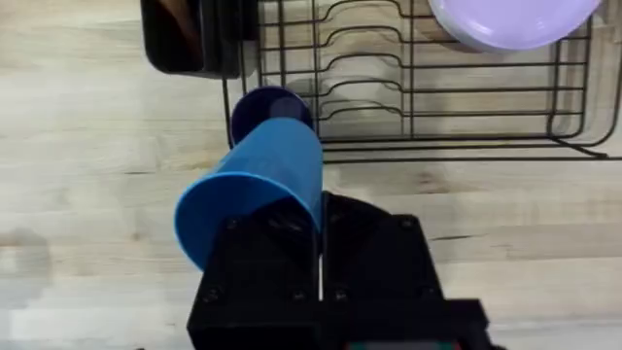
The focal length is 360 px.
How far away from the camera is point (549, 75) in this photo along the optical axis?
412 mm

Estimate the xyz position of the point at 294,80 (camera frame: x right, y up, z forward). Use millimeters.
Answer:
(-24, 107, 425)

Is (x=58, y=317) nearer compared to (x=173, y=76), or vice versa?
(x=173, y=76)

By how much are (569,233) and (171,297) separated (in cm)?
51.8

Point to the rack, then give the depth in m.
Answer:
(437, 146), 0.431 m

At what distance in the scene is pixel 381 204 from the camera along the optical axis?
0.446 metres

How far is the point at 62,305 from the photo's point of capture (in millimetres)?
489

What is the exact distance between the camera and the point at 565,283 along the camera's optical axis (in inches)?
17.73

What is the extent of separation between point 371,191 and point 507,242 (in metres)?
0.183

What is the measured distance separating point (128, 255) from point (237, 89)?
26.4cm

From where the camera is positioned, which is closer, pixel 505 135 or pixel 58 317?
pixel 505 135

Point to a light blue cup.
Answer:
(255, 190)

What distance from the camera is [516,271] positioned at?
451 mm

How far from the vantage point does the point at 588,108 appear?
1.366ft

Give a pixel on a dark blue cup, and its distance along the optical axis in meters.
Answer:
(270, 109), 0.388 meters

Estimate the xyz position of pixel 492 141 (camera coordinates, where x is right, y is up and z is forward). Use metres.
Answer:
(0.213, 0.034, 0.427)

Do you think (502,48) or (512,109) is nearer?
(502,48)

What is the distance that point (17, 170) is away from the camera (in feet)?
1.513

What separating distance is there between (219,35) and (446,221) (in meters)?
0.336

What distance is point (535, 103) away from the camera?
0.418m
